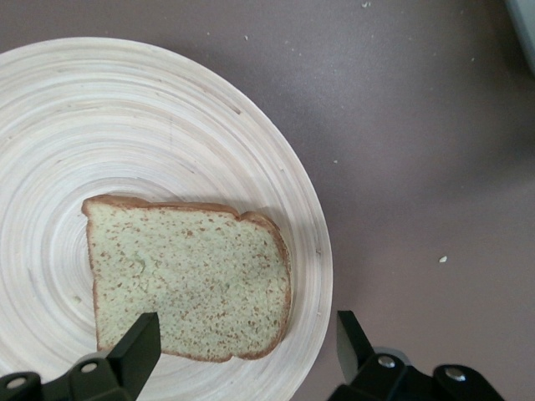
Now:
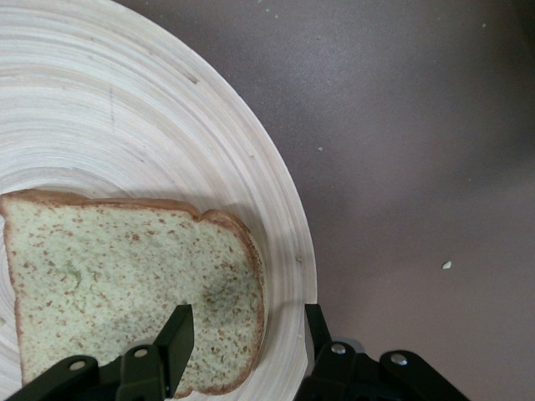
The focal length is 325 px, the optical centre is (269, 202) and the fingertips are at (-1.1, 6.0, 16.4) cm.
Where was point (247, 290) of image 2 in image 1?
[278, 275]
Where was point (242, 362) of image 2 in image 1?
[273, 333]
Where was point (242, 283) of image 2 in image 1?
[273, 270]
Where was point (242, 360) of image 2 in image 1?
[273, 331]
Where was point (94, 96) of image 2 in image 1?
[158, 122]
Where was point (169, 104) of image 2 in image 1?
[217, 129]
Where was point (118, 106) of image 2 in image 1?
[176, 130]
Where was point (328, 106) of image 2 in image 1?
[342, 126]
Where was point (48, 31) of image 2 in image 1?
[126, 75]
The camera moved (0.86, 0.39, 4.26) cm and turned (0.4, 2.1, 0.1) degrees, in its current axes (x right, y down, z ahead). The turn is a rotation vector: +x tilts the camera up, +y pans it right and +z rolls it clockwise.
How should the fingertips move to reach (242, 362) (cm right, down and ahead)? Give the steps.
Same point in image 1: (273, 333)
Lens distortion: small
With the camera's turn undone = (273, 333) rotated by (-0.4, -2.1, -0.1) degrees = (261, 336)
Disparity in y = 336 - 362 = -26 px
Pixels from centre = 336 - 202 = 134 px
Depth = (focal length * move down - pixels from centre * move ahead) / disparity = (325 * 0.39 - 134 * 4.26) / (-26) = (126.75 - 570.84) / (-26) = -444.09 / (-26) = 17.1 cm
Right of the camera = (x - centre x) * depth / focal length = (242 - 269) * 17.1 / 325 = -1.4 cm
Down from the camera = (y - centre y) * depth / focal length = (362 - 202) * 17.1 / 325 = 8.4 cm
Offset = (right, down, depth) - fingertips = (-1.4, 8.4, 17.1) - (-1.1, 6.0, 16.4) = (-0.3, 2.4, 0.7) cm
Between the fingers? no
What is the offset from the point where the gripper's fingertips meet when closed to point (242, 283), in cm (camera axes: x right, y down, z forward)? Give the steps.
Same point in image 1: (273, 270)
Lens distortion: small
With the camera's turn undone = (273, 270) rotated by (-0.4, -2.1, -0.1) degrees = (261, 272)
Disparity in x = 261 - 242 = 19 px
Pixels from centre = 261 - 269 = -8 px
Depth = (focal length * move right - pixels from centre * move ahead) / disparity = (325 * 0.86 - (-8) * 4.26) / 19 = (279.5 - (-34.08)) / 19 = 313.58 / 19 = 16.5 cm
Right of the camera = (x - centre x) * depth / focal length = (242 - 269) * 16.5 / 325 = -1.4 cm
Down from the camera = (y - centre y) * depth / focal length = (283 - 202) * 16.5 / 325 = 4.1 cm
Offset = (right, down, depth) - fingertips = (-1.4, 4.1, 16.5) - (-1.1, 6.0, 16.4) = (-0.3, -1.9, 0.1) cm
Between the fingers? maybe
